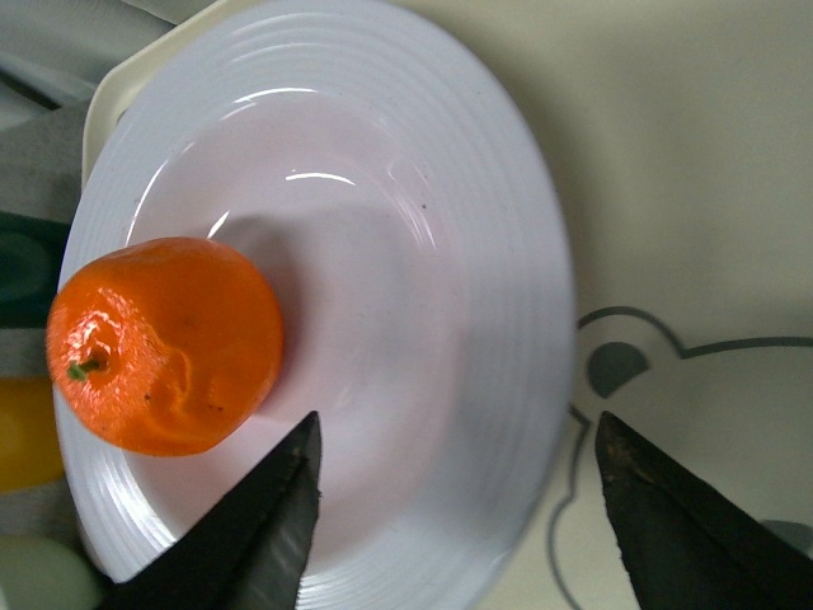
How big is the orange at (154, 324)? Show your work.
Actual size ≈ 7.0 cm
Edge pixels: (107, 255), (229, 432)
Size in pixels = √((229 - 107)² + (432 - 255)²) = 215 px
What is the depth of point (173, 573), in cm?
6.0
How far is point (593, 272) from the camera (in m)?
0.145
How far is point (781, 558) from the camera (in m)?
0.064
